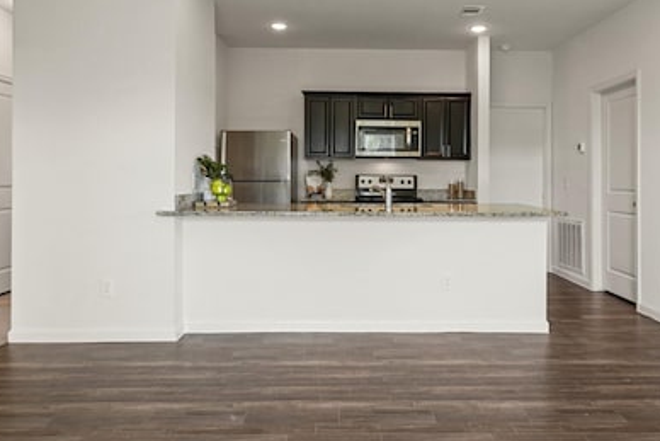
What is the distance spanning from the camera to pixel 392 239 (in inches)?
174

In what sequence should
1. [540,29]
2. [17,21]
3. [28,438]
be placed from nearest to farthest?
[28,438] < [17,21] < [540,29]

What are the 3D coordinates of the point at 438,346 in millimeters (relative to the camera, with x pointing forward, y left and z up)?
(4033, -739, -845)

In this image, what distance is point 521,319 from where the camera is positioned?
4.38 meters

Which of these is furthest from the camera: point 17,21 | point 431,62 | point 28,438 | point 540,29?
point 431,62

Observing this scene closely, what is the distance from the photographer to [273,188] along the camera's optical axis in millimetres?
6051

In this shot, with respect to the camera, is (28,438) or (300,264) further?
(300,264)

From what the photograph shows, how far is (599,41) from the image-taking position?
5.51m

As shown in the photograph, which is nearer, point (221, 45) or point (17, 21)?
point (17, 21)

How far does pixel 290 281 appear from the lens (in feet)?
14.6

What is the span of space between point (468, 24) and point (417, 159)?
169cm

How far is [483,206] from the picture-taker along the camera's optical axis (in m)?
4.81

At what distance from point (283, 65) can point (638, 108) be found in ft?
13.0

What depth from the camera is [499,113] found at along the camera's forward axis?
6963mm

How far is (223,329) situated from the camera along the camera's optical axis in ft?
14.6

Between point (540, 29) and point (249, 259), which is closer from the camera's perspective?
point (249, 259)

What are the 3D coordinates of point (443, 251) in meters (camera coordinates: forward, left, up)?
(4.41, -0.86, -0.22)

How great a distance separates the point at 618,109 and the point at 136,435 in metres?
4.88

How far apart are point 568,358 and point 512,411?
103cm

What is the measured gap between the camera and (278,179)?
6.04 m

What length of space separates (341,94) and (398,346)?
344cm

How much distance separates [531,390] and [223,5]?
4059 millimetres

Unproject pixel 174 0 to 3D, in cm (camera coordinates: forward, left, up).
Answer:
(400, 107, 152)
